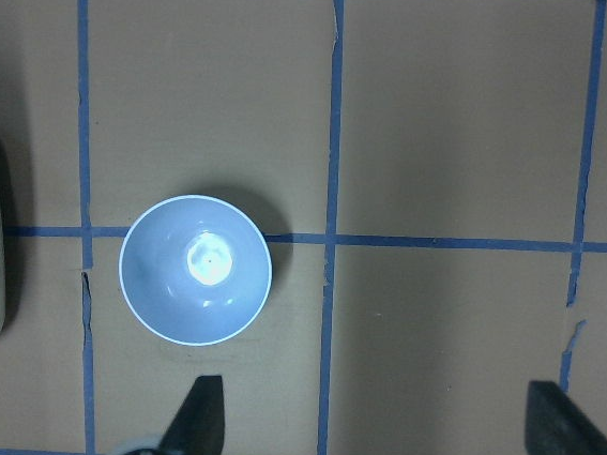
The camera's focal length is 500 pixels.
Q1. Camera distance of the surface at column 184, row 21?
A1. 47.2 centimeters

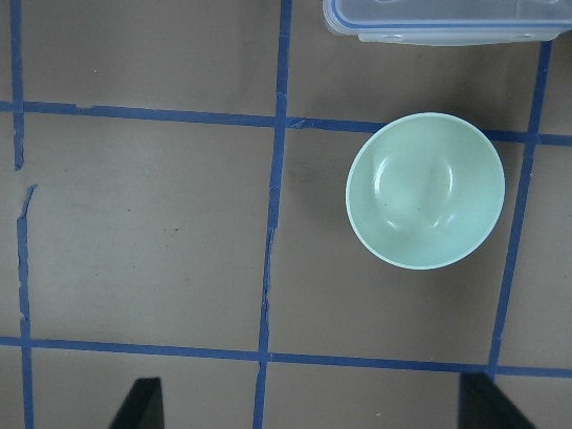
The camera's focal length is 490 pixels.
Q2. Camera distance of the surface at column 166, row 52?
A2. 44.2 centimeters

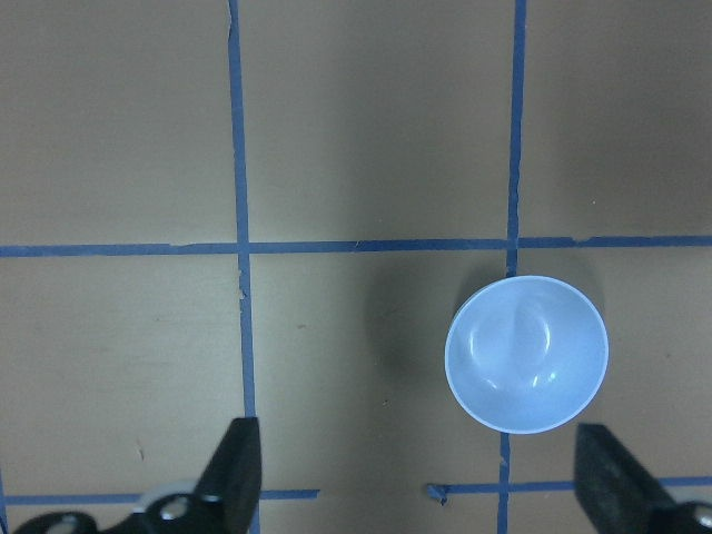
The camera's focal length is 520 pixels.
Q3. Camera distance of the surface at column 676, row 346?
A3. 48.5 centimeters

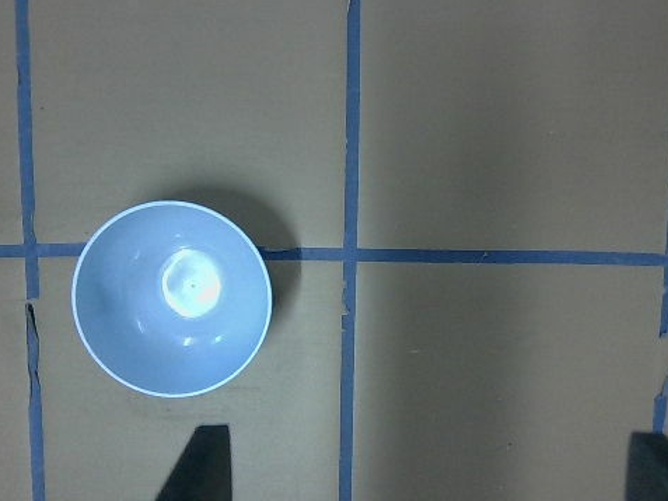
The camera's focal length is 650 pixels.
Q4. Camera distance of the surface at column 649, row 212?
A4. 47.6 centimeters

